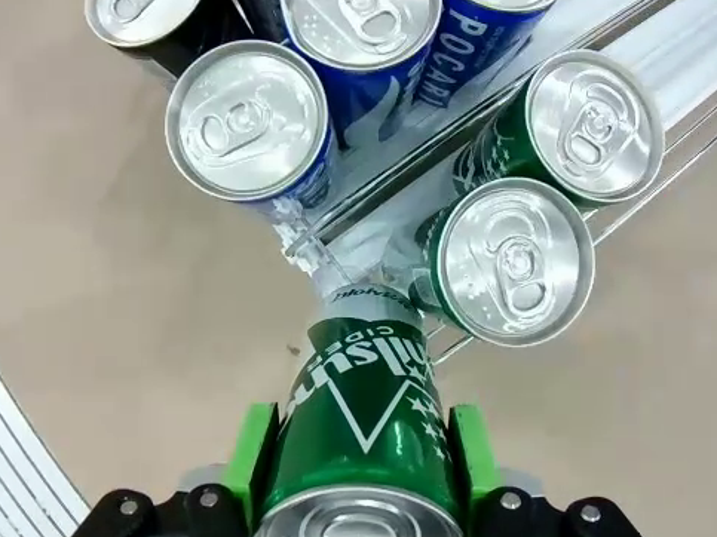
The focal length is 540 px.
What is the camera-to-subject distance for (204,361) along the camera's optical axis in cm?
30.8

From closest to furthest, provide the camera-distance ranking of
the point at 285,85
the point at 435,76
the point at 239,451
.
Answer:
the point at 239,451 < the point at 285,85 < the point at 435,76

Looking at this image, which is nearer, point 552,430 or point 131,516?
point 131,516

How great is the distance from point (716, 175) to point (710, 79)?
6.6 cm

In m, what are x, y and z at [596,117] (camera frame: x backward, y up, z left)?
(-0.159, 0.050, -0.078)

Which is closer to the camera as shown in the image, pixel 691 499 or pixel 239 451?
pixel 239 451

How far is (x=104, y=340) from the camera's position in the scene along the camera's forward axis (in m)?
0.308

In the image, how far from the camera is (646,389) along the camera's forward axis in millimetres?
304

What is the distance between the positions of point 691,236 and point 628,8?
0.504 feet

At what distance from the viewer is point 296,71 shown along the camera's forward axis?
0.512 feet

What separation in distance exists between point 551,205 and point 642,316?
0.190 m

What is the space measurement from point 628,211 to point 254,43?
245 mm

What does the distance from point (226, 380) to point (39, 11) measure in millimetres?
288

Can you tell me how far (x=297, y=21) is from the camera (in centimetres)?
15.8

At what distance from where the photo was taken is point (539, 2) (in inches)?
6.25

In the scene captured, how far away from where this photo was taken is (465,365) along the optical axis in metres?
0.305

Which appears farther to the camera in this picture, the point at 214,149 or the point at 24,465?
the point at 24,465

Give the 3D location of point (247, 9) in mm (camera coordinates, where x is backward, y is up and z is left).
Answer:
(-212, 113, 48)

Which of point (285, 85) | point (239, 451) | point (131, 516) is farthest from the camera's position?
point (285, 85)

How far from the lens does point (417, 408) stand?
4.94 inches

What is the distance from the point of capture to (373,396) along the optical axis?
12.4 cm

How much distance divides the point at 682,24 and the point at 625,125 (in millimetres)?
216

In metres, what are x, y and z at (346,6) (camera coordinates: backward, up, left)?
(-0.156, 0.083, 0.004)
